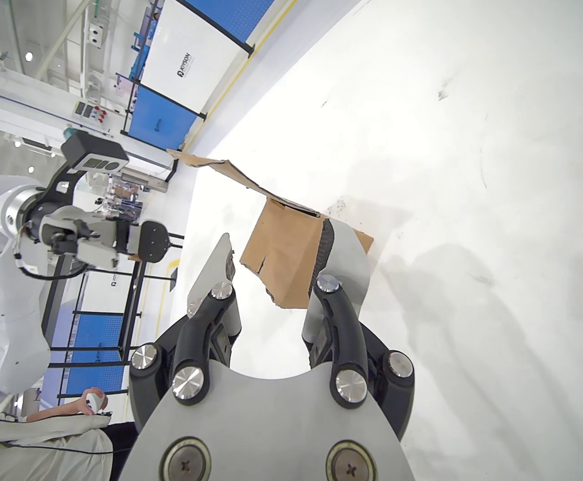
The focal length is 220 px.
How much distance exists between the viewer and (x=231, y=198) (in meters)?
0.498

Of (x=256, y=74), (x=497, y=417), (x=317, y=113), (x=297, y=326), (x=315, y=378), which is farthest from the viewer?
(x=256, y=74)

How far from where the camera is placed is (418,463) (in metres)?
0.144

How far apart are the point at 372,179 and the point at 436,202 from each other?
7.0cm

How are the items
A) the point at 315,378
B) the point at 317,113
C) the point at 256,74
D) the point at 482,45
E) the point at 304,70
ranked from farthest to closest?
the point at 256,74 > the point at 304,70 > the point at 317,113 > the point at 482,45 > the point at 315,378

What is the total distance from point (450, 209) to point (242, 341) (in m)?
0.336

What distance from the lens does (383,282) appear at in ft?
0.659

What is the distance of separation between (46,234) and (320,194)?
0.322 m

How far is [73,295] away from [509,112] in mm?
4889

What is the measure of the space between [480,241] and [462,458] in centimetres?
14.8

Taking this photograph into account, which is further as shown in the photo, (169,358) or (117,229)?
(117,229)

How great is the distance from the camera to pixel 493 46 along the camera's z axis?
0.162m

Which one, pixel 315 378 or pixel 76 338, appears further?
pixel 76 338

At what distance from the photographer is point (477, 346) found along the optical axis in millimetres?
139

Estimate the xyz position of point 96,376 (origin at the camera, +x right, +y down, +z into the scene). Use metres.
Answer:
(-2.976, 2.251, 3.234)

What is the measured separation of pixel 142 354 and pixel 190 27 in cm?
337.5

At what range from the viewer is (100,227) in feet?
0.865

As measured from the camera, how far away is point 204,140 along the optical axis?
3.151 m

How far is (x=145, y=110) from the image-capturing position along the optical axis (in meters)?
3.112

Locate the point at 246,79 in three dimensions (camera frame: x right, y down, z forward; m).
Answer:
(-0.446, -1.761, 2.443)

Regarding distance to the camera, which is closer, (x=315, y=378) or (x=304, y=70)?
(x=315, y=378)

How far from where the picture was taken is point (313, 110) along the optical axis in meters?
0.328

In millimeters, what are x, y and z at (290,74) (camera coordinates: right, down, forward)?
(9, -300, 404)
